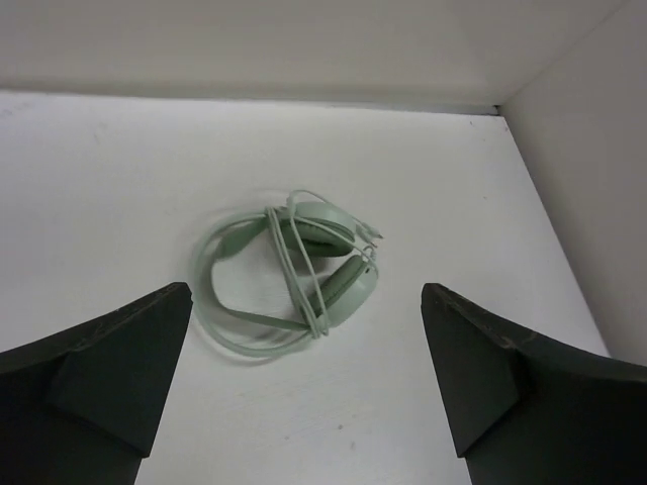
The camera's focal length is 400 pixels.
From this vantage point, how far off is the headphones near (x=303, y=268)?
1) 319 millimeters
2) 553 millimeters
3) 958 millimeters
2

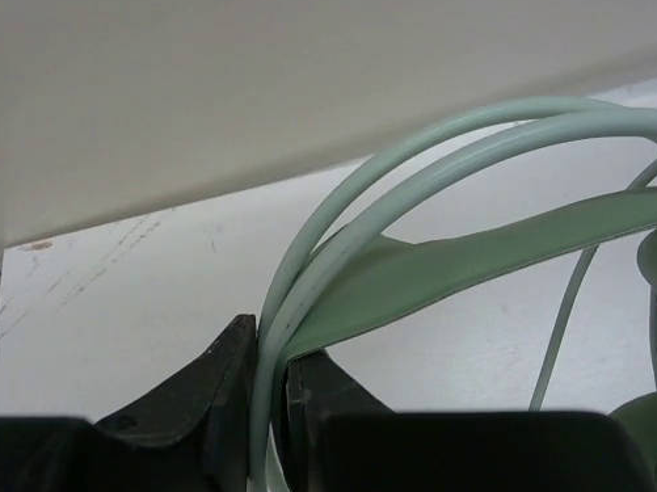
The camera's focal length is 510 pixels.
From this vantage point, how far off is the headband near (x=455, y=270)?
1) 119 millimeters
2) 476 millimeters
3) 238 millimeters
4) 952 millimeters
1

